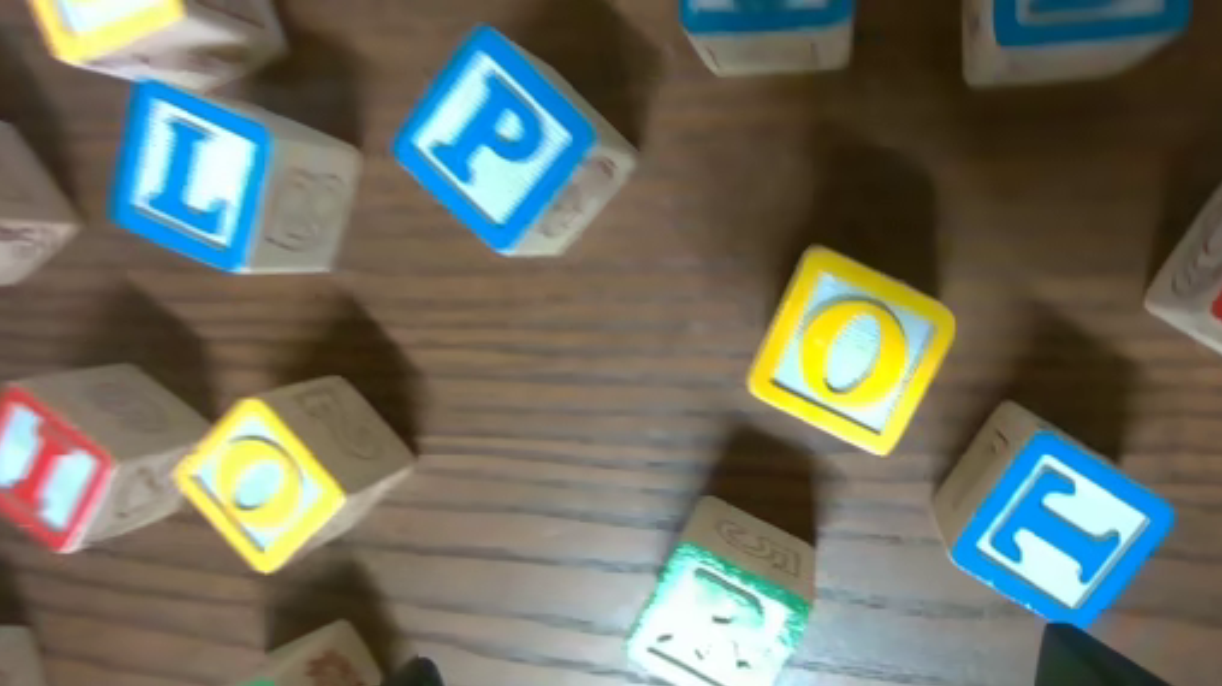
Determine the physical width of the yellow-faced cube @ column 857, row 343. Around 3.0 cm
At what distance from the camera does the yellow-faced cube @ column 857, row 343 appear? Around 14.1 cm
